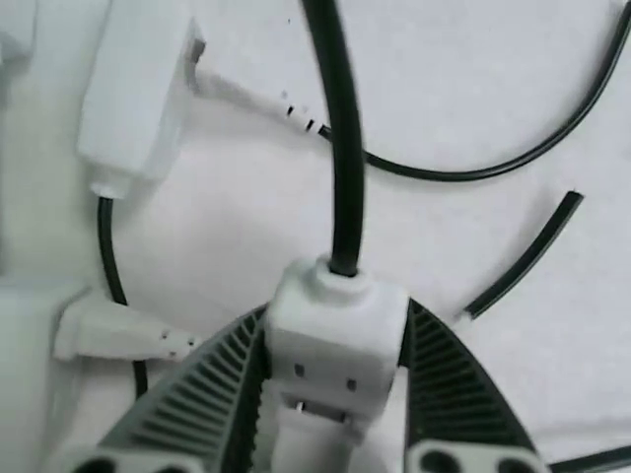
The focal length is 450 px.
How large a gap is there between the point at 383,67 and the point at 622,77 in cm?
9.1

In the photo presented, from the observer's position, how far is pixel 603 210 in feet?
0.566

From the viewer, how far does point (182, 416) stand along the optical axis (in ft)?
0.288

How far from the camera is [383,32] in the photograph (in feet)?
0.583

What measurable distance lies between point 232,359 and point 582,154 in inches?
6.04

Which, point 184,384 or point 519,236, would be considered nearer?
point 184,384

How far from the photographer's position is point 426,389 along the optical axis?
9.5 centimetres

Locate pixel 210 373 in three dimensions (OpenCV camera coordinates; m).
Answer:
(-0.021, 0.031, 0.097)

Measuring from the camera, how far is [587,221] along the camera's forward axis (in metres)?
0.173

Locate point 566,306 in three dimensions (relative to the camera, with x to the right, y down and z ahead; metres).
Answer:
(0.100, 0.029, 0.173)

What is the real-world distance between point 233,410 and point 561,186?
15.0 cm

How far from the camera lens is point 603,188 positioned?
0.566ft

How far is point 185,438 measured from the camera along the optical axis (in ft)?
0.275

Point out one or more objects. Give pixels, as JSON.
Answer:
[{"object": "white plug", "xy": [333, 310]}, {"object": "black cable", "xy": [341, 138]}]

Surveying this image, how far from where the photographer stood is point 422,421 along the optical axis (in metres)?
0.087

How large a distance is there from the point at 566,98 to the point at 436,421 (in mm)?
147
